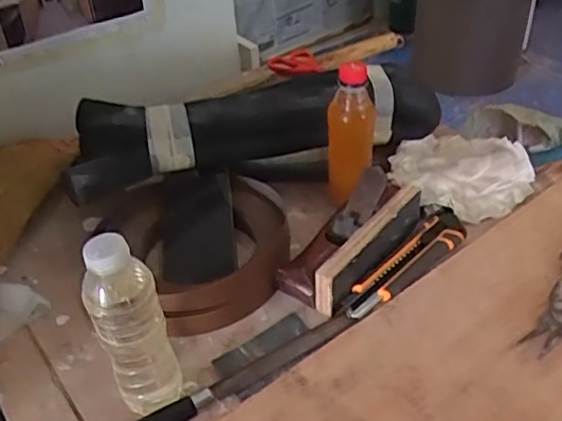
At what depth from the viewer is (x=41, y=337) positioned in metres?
0.654

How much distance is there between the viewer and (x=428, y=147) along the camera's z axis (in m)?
0.818

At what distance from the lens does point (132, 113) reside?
2.397 ft

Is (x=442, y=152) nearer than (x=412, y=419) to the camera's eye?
No

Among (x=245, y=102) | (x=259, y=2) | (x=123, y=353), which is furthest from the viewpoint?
(x=259, y=2)

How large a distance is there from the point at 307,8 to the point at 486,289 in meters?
2.391

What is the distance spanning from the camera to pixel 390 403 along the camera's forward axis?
54.6 cm

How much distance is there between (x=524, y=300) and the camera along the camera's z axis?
2.047ft

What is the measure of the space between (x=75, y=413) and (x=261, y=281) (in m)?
0.214

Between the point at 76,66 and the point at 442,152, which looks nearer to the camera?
the point at 442,152

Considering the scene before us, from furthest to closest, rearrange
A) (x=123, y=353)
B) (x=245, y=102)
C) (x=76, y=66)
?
(x=76, y=66) → (x=245, y=102) → (x=123, y=353)

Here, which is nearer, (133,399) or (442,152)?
(133,399)

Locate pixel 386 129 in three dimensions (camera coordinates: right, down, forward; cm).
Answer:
(13.6, -10.4, 80.4)

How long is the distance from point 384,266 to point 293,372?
15.6cm

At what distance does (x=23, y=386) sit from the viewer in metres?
0.601

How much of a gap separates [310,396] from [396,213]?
0.222m

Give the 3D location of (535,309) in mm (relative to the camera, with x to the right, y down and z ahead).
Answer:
(251, 98, 615)

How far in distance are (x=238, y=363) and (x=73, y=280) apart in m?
0.254

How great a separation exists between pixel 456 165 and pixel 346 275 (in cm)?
24.3

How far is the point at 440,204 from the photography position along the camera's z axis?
72.7 centimetres

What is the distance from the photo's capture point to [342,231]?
696mm

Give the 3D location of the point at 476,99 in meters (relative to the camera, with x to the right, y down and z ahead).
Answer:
(0.761, -0.430, 2.421)

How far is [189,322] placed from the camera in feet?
2.048
